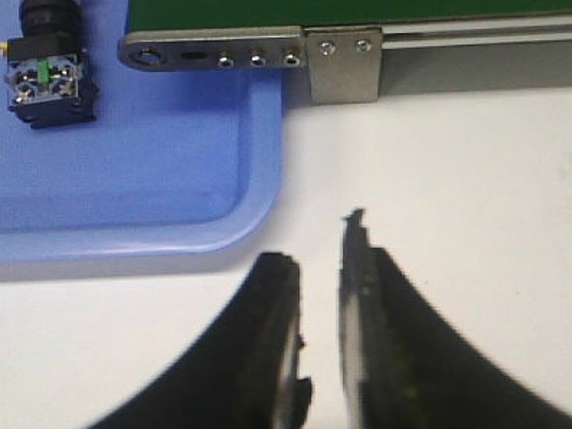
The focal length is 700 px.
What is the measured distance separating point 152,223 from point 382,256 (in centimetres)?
24.6

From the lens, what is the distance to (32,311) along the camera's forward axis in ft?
1.108

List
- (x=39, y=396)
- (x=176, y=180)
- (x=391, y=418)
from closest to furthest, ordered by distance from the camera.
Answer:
1. (x=391, y=418)
2. (x=39, y=396)
3. (x=176, y=180)

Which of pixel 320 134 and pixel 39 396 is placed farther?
pixel 320 134

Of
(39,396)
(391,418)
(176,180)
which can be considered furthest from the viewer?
(176,180)

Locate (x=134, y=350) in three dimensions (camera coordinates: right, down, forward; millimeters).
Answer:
(-67, 60, 330)

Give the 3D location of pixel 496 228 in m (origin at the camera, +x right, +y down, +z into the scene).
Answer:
(0.100, 0.007, 0.335)

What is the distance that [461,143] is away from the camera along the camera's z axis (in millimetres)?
349

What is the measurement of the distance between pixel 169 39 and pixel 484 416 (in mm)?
252

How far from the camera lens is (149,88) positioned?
1.196 feet

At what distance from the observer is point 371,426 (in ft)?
0.304

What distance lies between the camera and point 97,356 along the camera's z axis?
33.1cm

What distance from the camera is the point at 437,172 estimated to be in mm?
346

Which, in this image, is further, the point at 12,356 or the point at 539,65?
the point at 539,65

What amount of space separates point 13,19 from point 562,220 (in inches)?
11.92

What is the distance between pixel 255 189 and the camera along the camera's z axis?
1.046 feet

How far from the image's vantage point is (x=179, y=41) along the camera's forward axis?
0.966ft

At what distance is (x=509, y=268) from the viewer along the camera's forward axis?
0.329 meters

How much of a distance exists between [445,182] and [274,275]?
0.822 ft

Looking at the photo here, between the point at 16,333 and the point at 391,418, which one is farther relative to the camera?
the point at 16,333

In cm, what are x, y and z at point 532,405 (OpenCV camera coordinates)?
(2.4, 1.9, 7.2)

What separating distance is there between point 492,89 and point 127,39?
7.20 inches

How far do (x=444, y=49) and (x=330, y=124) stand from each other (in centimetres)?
7.4
